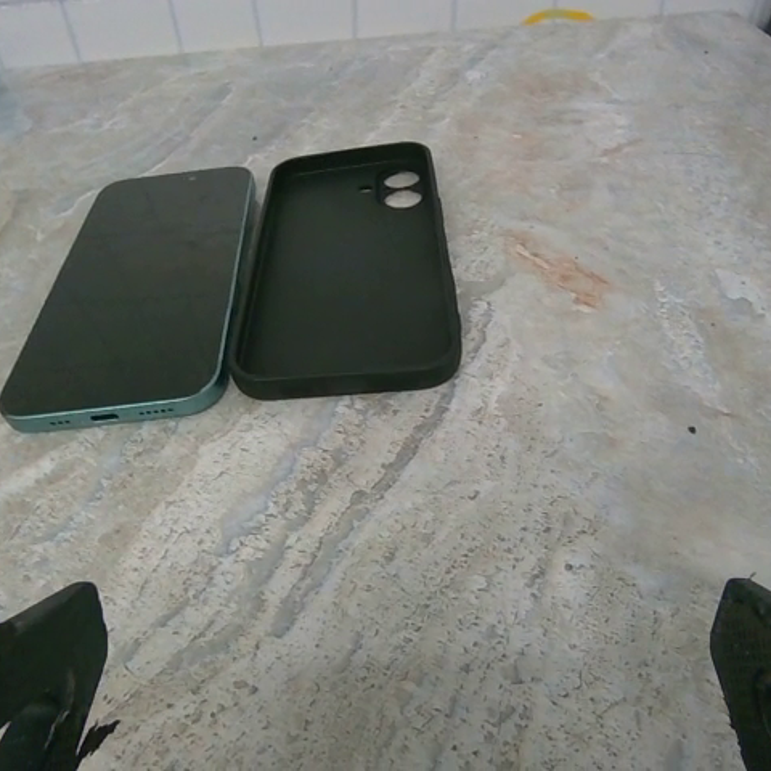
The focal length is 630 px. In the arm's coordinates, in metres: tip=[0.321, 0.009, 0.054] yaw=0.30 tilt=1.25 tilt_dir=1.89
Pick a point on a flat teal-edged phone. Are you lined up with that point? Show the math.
Flat teal-edged phone: at (135, 296)
Where the gripper would land if it went straight down: (424, 722)
Offset right in the picture ~ -0.100 m
Offset up in the picture ~ 0.139 m
Picture right, in the arm's axes = (cos(yaw), sin(yaw)) = (cos(0.30), sin(0.30)) = (0.955, 0.296)
Picture up, in the arm's axes = (-sin(yaw), cos(yaw)) = (-0.296, 0.955)
Move = offset right * picture right + offset up * picture up = -0.100 * (0.955, 0.296) + 0.139 * (-0.296, 0.955) = (-0.137, 0.103) m
New position = tip + move = (0.321, 0.009) + (-0.137, 0.103) = (0.184, 0.112) m
Length of the move = sqrt((-0.137)**2 + 0.103**2) = 0.171 m
Lined up (within 0.02 m)? 0.171 >= 0.02, so no
